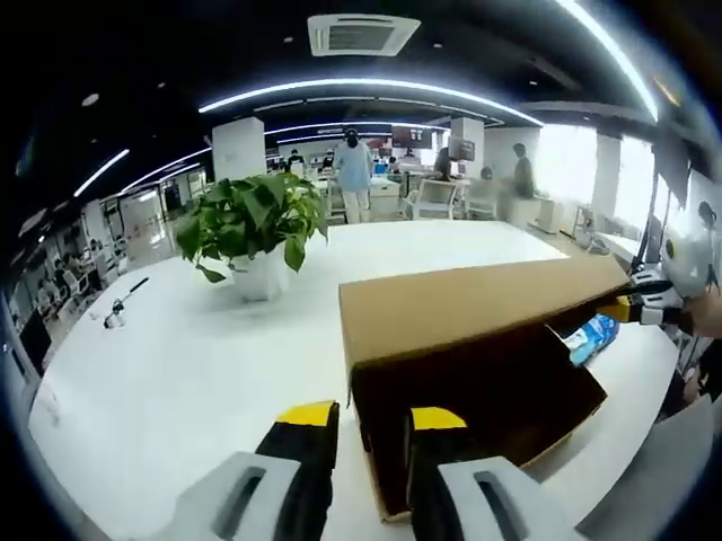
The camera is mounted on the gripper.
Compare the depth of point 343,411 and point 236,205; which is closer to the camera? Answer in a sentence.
Between point 236,205 and point 343,411, the nearer to the camera turns out to be point 343,411.
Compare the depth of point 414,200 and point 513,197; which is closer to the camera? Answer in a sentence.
Between point 513,197 and point 414,200, the nearer to the camera turns out to be point 414,200.
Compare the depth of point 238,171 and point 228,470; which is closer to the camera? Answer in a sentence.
Between point 228,470 and point 238,171, the nearer to the camera turns out to be point 228,470.
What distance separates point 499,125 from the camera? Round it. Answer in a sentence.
The range from the camera to point 499,125 is 4.1 m.
